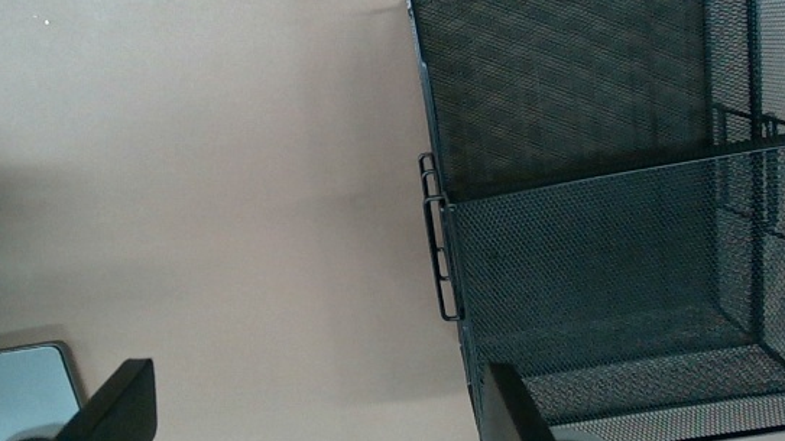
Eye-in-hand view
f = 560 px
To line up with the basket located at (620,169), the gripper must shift right.
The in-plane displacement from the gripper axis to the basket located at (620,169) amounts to 17 cm to the right and 4 cm up.
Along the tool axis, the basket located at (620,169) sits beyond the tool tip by 18 cm.
